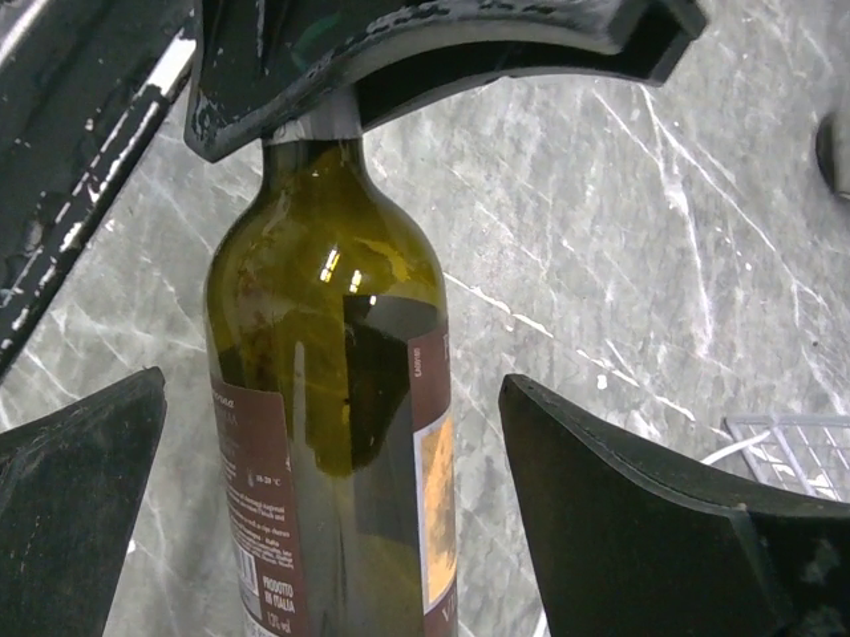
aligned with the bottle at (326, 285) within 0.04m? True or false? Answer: true
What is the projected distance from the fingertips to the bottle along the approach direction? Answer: 0.020m
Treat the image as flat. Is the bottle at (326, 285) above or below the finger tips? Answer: above
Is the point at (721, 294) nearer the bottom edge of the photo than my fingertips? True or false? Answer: false
